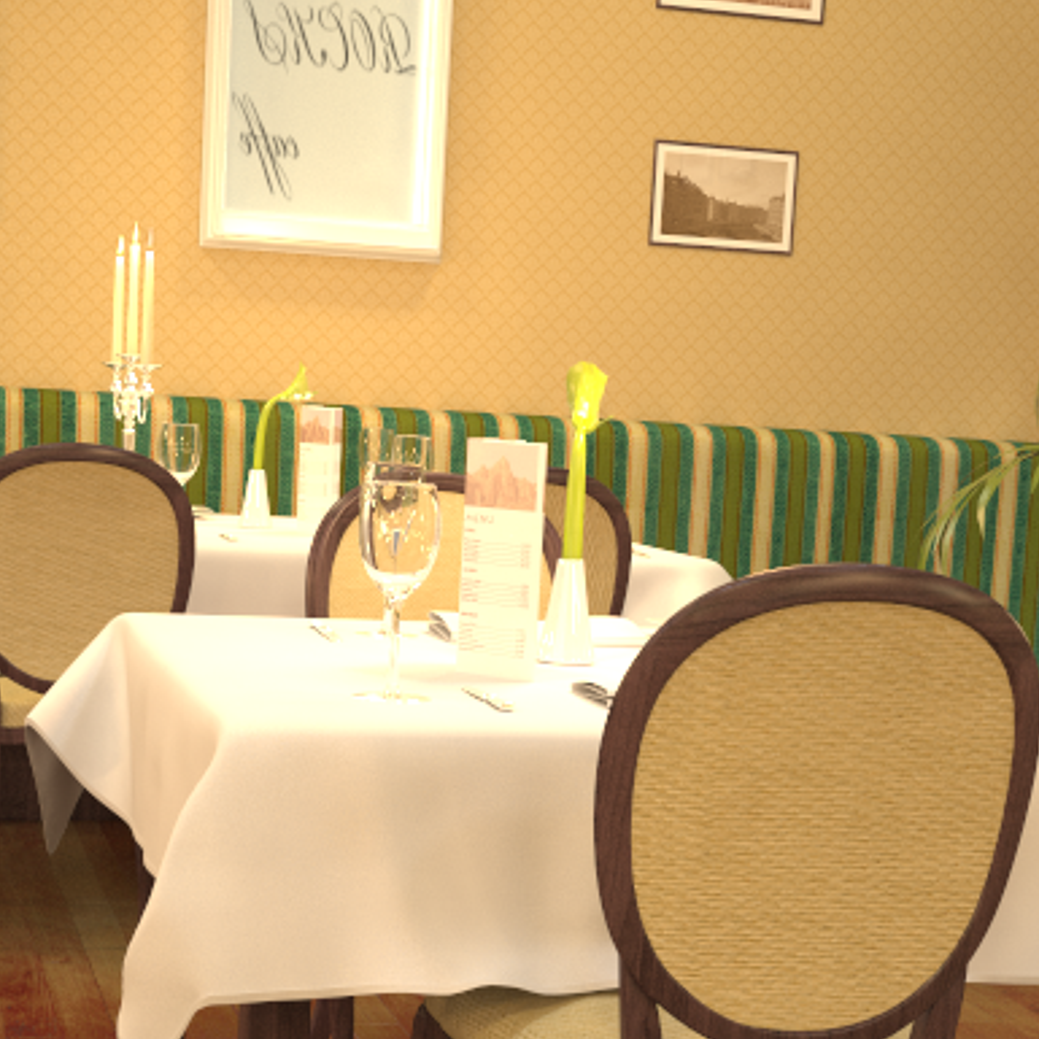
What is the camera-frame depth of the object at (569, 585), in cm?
301.2
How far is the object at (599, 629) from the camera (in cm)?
324.5
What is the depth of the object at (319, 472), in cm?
523.4
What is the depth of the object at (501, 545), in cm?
282.2
